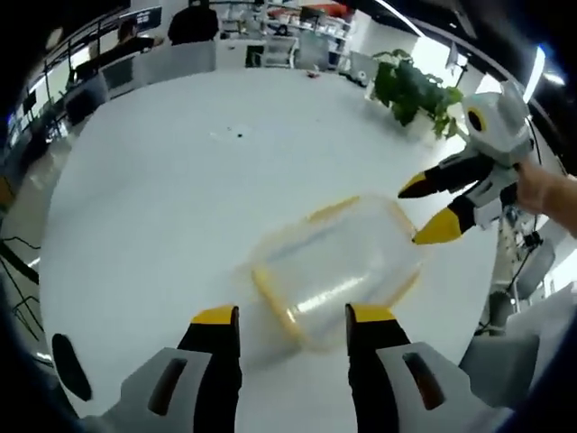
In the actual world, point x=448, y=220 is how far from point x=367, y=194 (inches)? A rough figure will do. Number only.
7
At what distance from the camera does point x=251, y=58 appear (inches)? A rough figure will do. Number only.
78
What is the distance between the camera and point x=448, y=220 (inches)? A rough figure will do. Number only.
5
